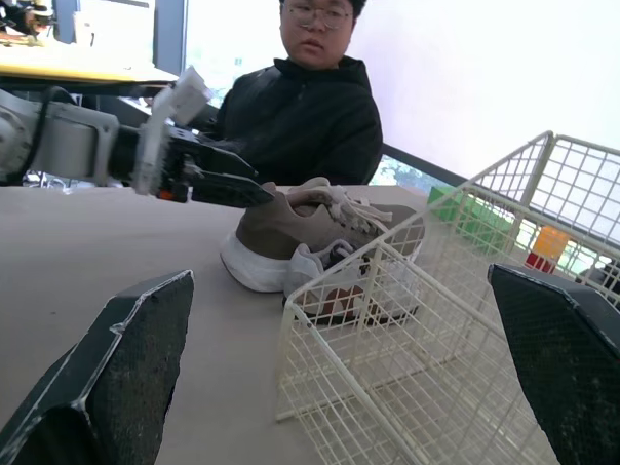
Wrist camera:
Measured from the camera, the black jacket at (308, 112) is 872 millimeters away.
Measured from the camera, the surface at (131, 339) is 69 millimeters away.
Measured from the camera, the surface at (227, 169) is 390 millimeters away.
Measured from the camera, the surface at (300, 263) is 375 millimeters away.
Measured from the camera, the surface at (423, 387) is 335 millimeters away.
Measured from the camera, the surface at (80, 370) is 60 millimeters away.
